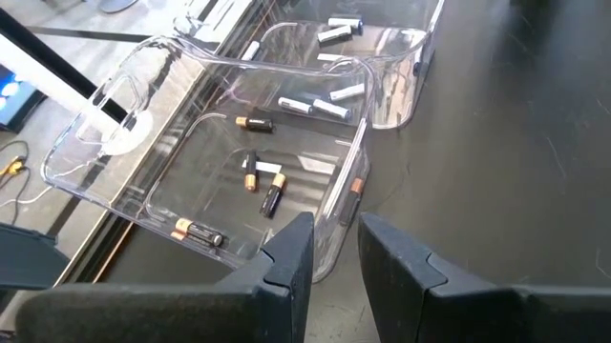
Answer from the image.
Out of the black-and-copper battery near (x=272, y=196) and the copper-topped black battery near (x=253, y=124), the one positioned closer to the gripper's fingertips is the black-and-copper battery.
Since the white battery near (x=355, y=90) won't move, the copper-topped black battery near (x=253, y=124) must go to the right in the image to meet it.
